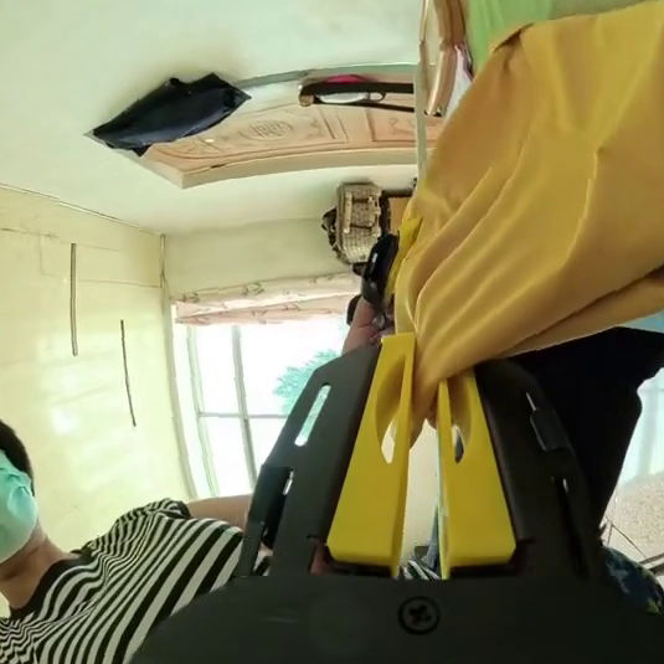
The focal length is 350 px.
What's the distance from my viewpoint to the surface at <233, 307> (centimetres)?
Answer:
463.2cm
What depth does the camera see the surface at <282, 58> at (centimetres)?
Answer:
156.8cm
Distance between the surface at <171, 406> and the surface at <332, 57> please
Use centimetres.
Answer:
478.0cm
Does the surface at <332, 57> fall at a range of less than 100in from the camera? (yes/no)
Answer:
yes
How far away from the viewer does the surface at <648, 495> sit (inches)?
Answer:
37.6in
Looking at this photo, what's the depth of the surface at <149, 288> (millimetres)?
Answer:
4660mm
